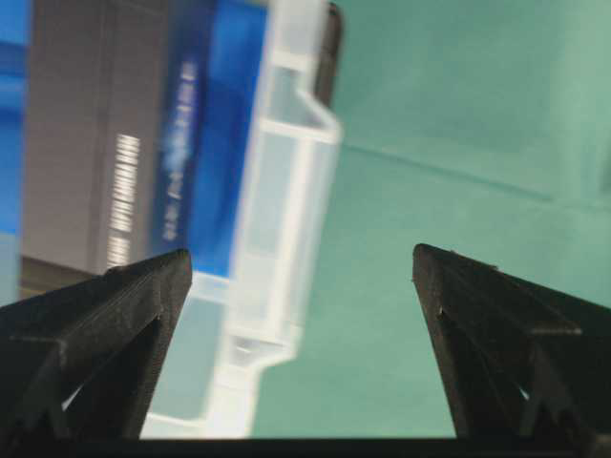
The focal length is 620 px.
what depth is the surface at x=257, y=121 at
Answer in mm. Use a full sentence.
From the lens, the surface at x=257, y=121 is about 189 mm away.
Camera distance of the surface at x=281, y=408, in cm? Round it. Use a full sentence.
Measured from the camera, the surface at x=281, y=408 is 41 cm away.
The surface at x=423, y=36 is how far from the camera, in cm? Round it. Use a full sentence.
Measured from the camera, the surface at x=423, y=36 is 34 cm away.
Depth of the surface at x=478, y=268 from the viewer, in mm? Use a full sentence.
In camera coordinates, the surface at x=478, y=268 has a depth of 127 mm.
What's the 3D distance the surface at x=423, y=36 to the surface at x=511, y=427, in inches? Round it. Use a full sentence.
From the surface at x=423, y=36 to the surface at x=511, y=427 it is 11 in.
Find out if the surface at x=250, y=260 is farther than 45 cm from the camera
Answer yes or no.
No.
